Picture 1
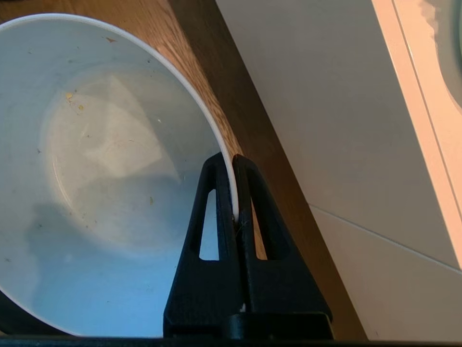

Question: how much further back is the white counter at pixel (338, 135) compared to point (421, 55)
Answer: 120 mm

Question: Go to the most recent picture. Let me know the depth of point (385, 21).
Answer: 269 mm

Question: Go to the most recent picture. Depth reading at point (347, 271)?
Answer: 629 mm

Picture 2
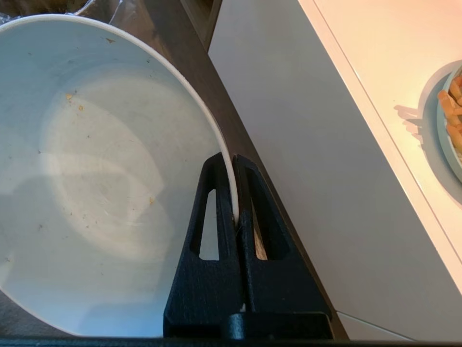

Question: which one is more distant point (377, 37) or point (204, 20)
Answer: Point (204, 20)

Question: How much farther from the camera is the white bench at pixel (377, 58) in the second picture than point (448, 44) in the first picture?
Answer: 77 mm

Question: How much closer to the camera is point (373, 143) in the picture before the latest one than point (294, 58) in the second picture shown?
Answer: 56 mm

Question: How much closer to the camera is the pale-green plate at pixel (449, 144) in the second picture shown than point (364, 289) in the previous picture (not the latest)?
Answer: 271 mm

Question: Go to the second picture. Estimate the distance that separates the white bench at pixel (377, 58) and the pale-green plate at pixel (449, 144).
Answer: 122 mm

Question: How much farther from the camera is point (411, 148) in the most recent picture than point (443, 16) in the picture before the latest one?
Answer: 65 mm

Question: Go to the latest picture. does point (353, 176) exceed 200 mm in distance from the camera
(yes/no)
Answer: Yes

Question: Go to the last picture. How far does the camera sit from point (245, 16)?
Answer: 469 mm

